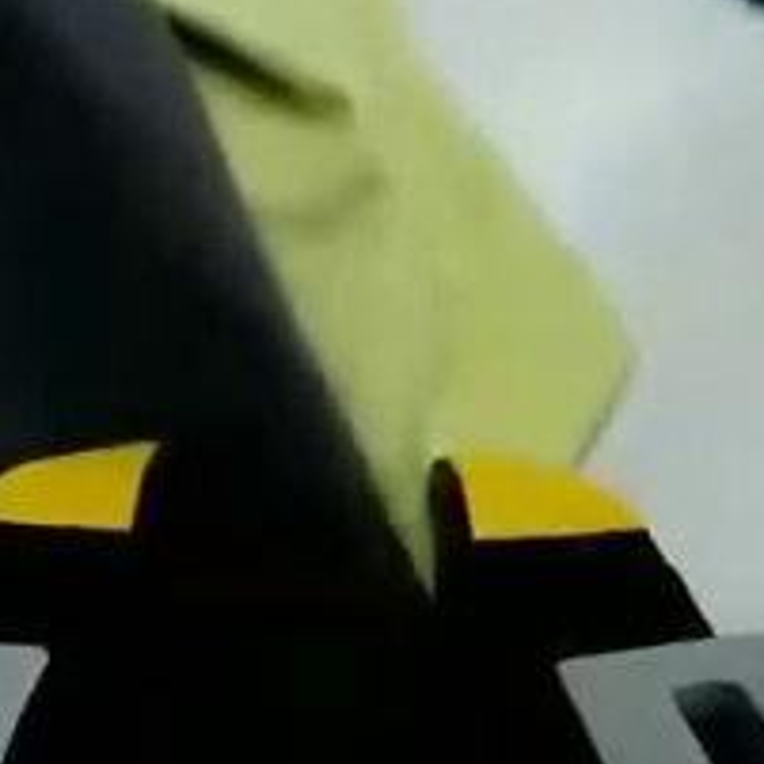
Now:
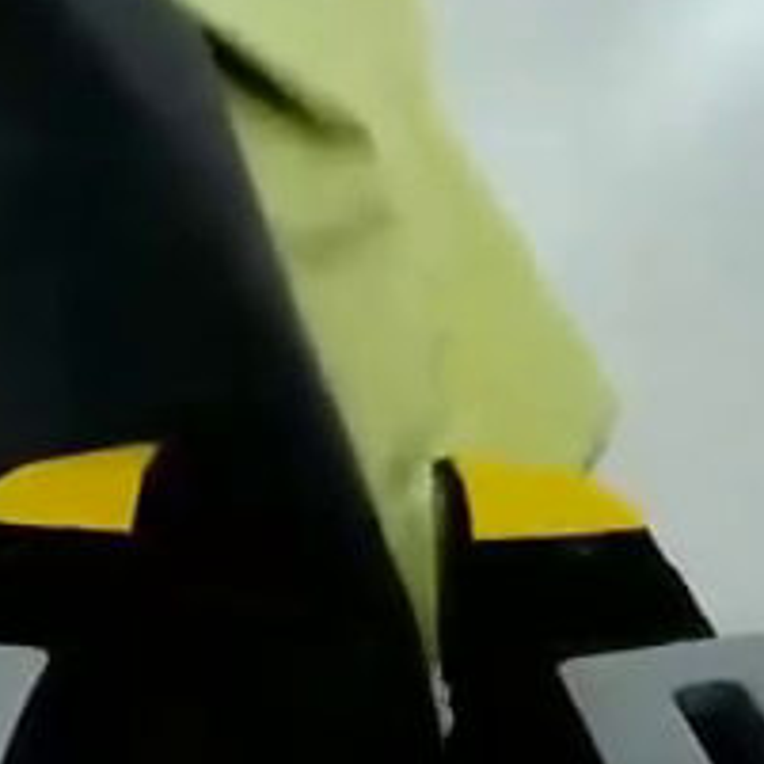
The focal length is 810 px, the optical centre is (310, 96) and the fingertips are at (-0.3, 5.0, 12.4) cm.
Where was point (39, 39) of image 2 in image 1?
[7, 46]
